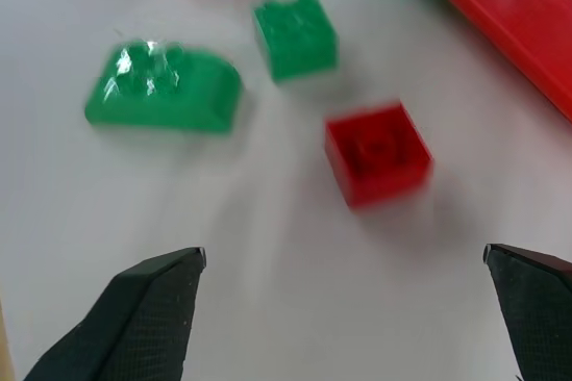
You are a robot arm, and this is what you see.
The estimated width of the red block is 3.7 cm.
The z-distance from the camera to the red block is 15.9 cm.
